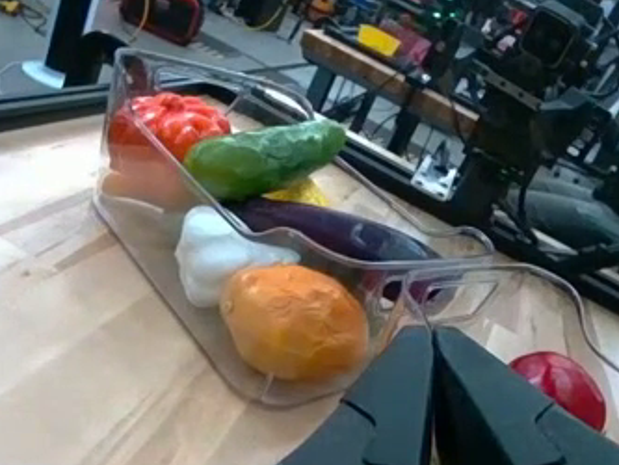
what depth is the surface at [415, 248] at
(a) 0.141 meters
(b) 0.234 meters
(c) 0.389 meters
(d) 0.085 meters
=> (c) 0.389 meters
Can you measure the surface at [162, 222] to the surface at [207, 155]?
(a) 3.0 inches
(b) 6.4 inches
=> (a) 3.0 inches
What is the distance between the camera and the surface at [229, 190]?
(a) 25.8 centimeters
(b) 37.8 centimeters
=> (b) 37.8 centimeters
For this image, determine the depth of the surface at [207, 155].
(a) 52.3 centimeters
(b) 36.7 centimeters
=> (b) 36.7 centimeters
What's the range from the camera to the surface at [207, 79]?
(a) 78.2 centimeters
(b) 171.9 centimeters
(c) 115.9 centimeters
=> (a) 78.2 centimeters
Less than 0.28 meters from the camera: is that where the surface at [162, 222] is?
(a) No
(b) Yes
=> (a) No
